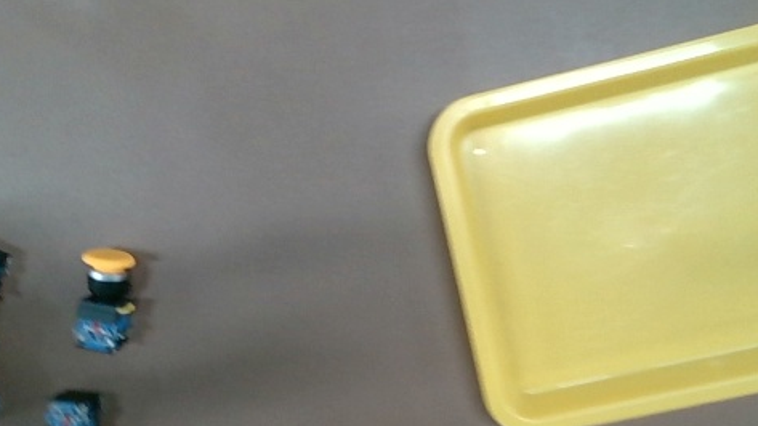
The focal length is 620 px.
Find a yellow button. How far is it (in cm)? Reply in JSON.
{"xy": [104, 260], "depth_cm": 48.0}
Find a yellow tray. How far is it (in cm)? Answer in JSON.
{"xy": [667, 217], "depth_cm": 47.5}
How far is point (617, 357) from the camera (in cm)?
49.3
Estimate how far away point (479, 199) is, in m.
0.48
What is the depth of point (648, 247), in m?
0.48
